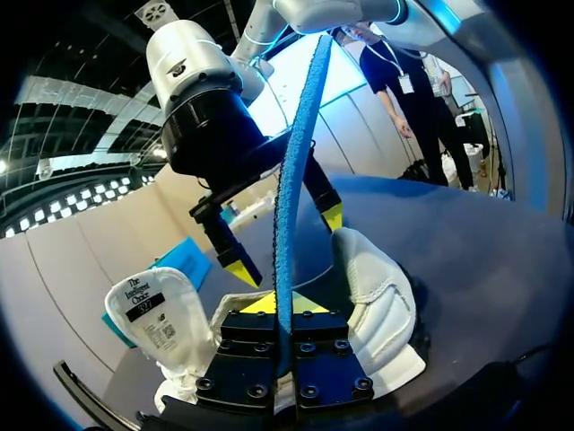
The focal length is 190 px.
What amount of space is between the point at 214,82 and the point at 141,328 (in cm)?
21.5

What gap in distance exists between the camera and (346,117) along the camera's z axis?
1.826 meters

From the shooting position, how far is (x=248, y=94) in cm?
25.7

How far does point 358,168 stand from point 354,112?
2.158ft

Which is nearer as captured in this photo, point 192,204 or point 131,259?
point 131,259

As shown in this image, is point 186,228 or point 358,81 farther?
point 186,228

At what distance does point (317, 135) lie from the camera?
1916 mm

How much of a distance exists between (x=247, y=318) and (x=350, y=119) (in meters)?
2.235

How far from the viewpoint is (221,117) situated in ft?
0.373

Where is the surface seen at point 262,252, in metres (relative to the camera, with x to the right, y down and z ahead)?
(-0.062, 0.089, 0.507)

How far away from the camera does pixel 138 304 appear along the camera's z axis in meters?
0.090

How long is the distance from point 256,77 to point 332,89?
135.1cm

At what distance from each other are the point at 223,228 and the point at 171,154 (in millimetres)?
87

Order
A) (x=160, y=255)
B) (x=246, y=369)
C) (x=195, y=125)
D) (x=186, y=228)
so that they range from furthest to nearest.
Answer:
(x=186, y=228) → (x=160, y=255) → (x=195, y=125) → (x=246, y=369)

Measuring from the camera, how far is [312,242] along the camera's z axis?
398 mm

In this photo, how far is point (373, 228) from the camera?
308mm

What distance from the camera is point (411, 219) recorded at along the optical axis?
26.0 centimetres

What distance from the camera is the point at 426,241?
20.1 centimetres

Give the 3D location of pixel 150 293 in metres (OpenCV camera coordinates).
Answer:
(-0.095, 0.052, 0.101)

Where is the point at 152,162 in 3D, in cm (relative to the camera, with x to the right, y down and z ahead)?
(-447.6, -195.2, 505.7)

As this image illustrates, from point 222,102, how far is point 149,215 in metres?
2.772

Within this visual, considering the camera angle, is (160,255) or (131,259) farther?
(160,255)

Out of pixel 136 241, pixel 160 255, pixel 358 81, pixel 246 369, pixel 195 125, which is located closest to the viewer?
pixel 246 369
